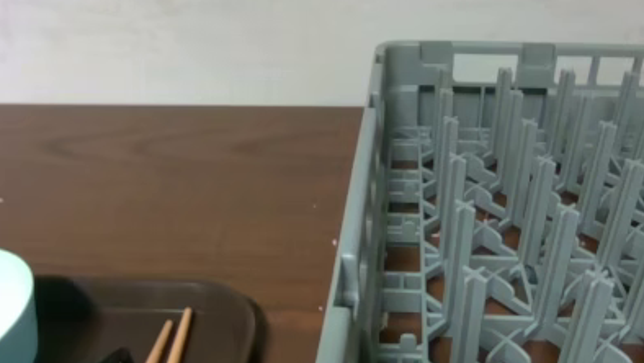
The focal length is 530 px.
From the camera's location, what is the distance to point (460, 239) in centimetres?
27.6

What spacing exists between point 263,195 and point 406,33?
0.23 metres

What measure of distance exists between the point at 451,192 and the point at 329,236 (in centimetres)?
11.5

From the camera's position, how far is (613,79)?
0.45 metres

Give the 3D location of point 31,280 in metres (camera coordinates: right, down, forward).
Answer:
(-0.152, 0.053, 0.297)

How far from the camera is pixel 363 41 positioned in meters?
0.56

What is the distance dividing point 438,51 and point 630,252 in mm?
235

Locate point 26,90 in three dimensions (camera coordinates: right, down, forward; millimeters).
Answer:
(-335, -104, 650)

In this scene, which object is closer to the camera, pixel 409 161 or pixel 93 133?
pixel 409 161

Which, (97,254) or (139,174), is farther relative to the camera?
(139,174)

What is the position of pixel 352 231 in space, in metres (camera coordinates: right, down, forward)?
(0.014, 0.022, 0.234)

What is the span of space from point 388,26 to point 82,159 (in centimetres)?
32.5

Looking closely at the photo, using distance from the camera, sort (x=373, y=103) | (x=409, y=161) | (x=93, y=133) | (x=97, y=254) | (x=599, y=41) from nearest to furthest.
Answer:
(x=373, y=103), (x=97, y=254), (x=409, y=161), (x=599, y=41), (x=93, y=133)

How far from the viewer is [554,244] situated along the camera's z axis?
27.1 cm

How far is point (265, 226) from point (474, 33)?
0.30 m

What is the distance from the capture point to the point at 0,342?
10.35 inches

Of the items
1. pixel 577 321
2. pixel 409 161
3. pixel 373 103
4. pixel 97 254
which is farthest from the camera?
pixel 409 161

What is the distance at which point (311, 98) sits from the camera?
60.3 cm

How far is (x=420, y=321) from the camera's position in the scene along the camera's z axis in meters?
0.31

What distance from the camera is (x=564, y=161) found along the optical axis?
42.7 cm

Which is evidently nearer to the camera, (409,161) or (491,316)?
(491,316)

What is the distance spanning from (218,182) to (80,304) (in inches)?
6.42

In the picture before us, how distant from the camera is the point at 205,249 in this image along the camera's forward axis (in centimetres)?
39.7
